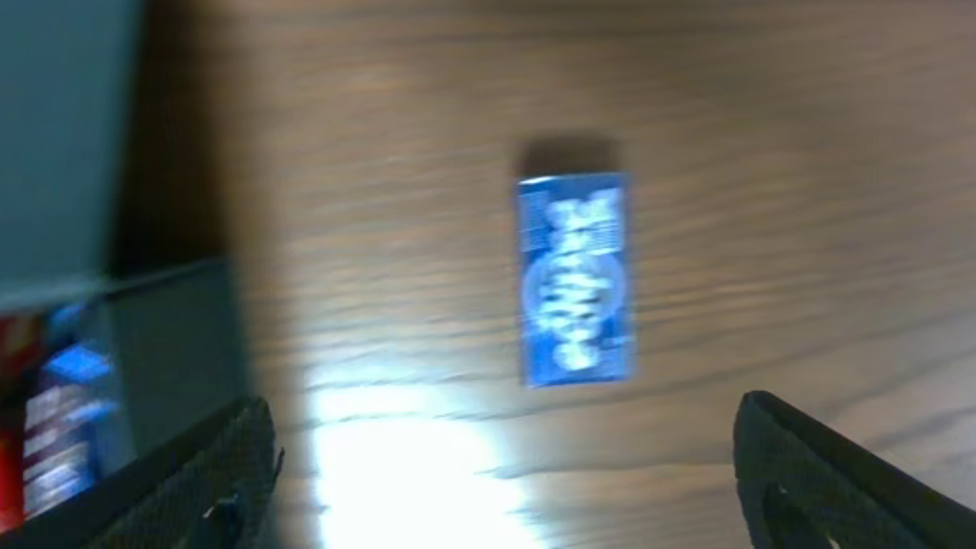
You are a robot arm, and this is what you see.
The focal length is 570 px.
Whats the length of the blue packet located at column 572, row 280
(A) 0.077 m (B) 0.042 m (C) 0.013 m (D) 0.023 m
(A) 0.077 m
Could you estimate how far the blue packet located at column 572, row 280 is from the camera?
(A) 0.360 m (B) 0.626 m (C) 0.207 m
(C) 0.207 m
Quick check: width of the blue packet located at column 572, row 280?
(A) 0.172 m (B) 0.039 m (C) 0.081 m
(B) 0.039 m
